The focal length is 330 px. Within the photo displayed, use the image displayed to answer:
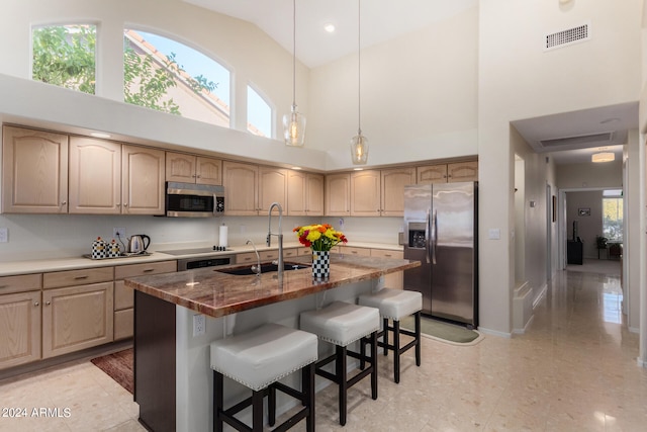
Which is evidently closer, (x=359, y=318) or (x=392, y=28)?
(x=359, y=318)

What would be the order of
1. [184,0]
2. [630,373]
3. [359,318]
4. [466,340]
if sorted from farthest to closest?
[184,0]
[466,340]
[630,373]
[359,318]

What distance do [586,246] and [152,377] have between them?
1328cm

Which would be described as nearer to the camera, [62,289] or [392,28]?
[62,289]

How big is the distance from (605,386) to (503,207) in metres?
1.88

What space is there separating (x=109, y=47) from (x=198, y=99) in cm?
117

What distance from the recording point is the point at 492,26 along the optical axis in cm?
382

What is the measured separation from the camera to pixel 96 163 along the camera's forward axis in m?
3.40

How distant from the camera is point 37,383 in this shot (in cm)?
269

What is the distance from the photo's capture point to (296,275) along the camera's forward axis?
7.82ft

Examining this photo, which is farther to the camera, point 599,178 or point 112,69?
point 599,178

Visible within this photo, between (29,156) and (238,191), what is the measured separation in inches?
90.1

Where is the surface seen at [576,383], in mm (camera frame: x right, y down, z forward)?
(2079, 1378, 2676)

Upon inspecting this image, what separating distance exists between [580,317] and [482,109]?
10.3 ft

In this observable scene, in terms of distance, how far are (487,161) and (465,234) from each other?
2.99ft

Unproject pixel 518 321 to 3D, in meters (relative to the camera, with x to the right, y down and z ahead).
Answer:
(2.31, 1.25, 3.87)

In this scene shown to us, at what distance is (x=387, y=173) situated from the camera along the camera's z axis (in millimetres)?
5336

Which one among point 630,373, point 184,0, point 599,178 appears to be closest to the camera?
point 630,373

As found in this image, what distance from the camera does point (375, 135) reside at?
5.62m

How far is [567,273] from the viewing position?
7934 millimetres

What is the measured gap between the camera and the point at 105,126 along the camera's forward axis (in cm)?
321

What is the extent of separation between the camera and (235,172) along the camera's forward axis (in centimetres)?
473

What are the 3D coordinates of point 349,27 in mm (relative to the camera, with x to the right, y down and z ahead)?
(410, -2988, 5180)
